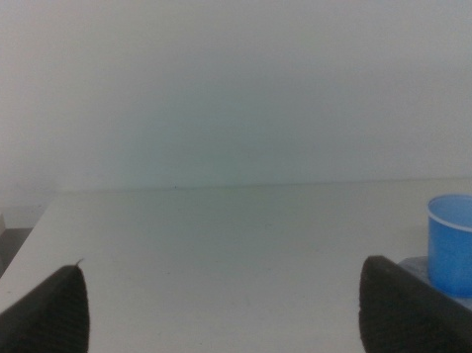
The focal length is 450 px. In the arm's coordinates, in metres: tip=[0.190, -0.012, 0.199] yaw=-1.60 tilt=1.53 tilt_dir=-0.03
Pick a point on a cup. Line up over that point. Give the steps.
Cup: at (467, 243)
Spot straight below the gripper: below the image
Offset right in the image ≈ 0.216 m
Offset up in the image ≈ 0.229 m
Image right, in the arm's axes = (cos(yaw), sin(yaw)) = (cos(-1.60), sin(-1.60)) = (-0.029, -1.000)
Image up, in the arm's axes = (-sin(yaw), cos(yaw)) = (1.000, -0.029)
Move = offset right * image right + offset up * image up = 0.216 * (-0.029, -1.000) + 0.229 * (1.000, -0.029) = (0.223, -0.223) m
New position = tip + move = (0.190, -0.012) + (0.223, -0.223) = (0.413, -0.235) m
Distance to move = sqrt(0.223^2 + (-0.223)^2) = 0.315 m
Lined up before moving (within 0.02 m)? 0.315 >= 0.02, so no
